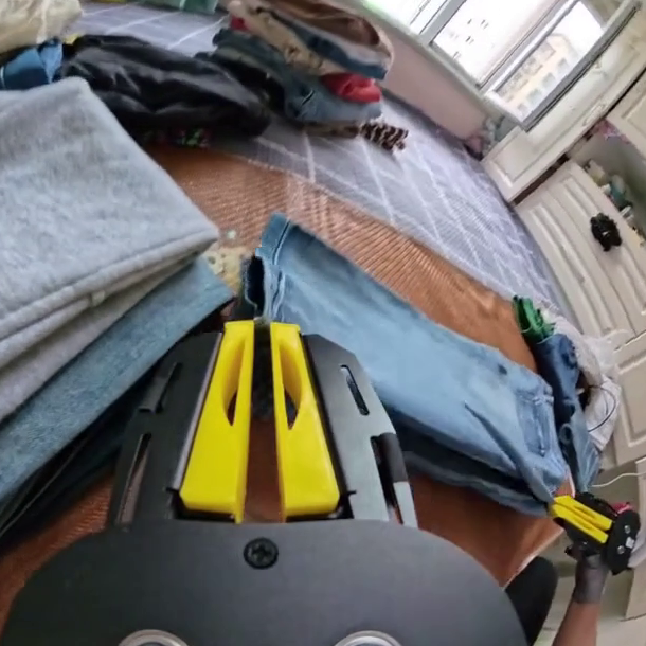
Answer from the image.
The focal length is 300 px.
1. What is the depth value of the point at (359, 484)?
Depth: 2.6 inches.
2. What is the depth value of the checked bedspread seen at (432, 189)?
Depth: 38.5 inches.
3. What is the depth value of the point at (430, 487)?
Depth: 13.0 inches.
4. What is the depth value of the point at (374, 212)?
Depth: 22.6 inches.
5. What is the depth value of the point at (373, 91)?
Depth: 23.9 inches.
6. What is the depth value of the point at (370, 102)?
Depth: 24.7 inches.
